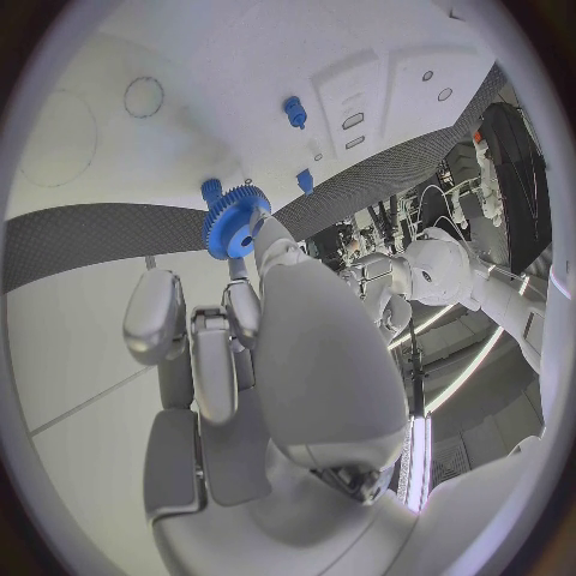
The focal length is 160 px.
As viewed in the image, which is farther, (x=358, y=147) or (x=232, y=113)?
(x=358, y=147)

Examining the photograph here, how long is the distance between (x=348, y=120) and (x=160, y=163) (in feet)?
0.559

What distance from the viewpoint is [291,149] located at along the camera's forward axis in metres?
0.145

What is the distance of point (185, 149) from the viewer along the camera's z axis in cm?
9.3

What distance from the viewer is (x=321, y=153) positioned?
16.5 cm

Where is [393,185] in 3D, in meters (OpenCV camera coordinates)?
(0.319, -0.236, 0.366)

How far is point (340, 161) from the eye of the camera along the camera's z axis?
19.1 cm

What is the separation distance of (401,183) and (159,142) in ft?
1.800

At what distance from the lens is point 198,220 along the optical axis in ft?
0.665

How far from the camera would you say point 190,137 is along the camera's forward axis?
8.6cm

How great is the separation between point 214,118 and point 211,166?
0.045 metres

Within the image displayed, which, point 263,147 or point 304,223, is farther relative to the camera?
point 304,223

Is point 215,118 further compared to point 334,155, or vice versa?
point 334,155

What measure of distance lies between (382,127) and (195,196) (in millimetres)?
223

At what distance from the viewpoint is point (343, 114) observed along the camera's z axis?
0.362 feet

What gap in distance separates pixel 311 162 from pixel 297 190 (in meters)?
0.059

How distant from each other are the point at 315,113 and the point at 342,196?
0.266 metres

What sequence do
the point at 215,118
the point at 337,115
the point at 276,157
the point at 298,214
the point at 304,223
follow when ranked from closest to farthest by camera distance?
the point at 215,118
the point at 337,115
the point at 276,157
the point at 298,214
the point at 304,223

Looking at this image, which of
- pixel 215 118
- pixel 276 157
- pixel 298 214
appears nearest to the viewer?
pixel 215 118

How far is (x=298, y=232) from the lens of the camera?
497 millimetres

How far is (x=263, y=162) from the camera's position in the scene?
0.492 feet

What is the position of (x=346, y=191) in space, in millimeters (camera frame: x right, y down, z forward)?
(142, -171, 319)

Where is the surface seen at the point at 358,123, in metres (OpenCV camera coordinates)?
(0.078, -0.135, 0.122)
